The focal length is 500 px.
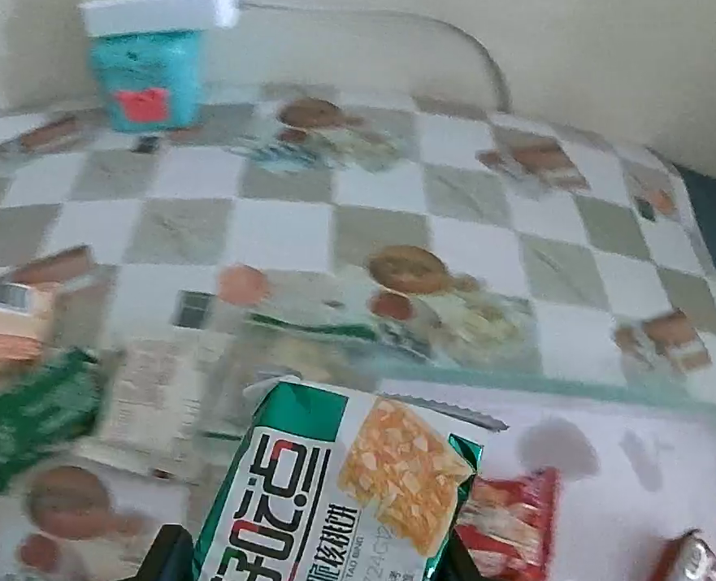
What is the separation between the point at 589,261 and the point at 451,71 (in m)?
0.214

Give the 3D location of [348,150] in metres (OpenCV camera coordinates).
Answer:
(-0.006, -0.114, 0.394)

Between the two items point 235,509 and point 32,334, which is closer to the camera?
point 235,509

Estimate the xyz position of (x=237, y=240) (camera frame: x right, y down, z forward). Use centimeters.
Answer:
(-7.8, -3.5, 32.6)

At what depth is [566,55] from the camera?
1.354 ft

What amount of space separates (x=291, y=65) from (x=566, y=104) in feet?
0.879

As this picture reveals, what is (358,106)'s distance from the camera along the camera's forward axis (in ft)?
1.399

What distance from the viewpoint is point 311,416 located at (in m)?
0.103

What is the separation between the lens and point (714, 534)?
0.248m

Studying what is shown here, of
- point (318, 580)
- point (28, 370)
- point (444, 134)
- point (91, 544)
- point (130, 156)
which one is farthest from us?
point (444, 134)

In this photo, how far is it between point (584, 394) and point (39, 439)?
30.5cm

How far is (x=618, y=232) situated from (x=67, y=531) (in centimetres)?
45.5

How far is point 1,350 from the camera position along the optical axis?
229 millimetres

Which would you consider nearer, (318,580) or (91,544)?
(318,580)

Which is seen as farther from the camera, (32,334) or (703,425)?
(703,425)

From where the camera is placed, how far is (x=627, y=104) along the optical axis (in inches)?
17.59

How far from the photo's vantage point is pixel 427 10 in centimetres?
38.5

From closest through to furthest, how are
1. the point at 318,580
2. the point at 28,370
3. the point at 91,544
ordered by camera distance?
the point at 318,580 → the point at 91,544 → the point at 28,370

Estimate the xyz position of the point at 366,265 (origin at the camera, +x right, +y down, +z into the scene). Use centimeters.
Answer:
(0.6, -1.7, 32.6)

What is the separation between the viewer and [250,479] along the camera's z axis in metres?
0.095

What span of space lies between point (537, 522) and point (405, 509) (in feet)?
0.546

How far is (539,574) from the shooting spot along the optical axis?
0.663ft

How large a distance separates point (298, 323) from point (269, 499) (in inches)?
8.01
